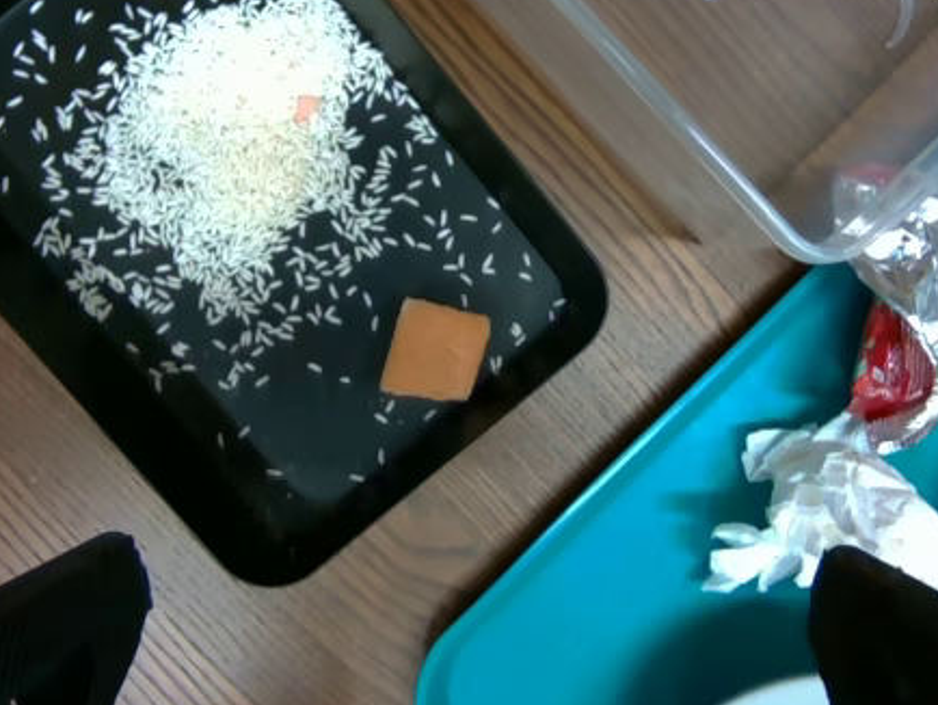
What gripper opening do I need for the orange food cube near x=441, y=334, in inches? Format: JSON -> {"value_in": 1.5}
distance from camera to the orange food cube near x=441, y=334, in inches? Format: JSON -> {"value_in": 11.2}
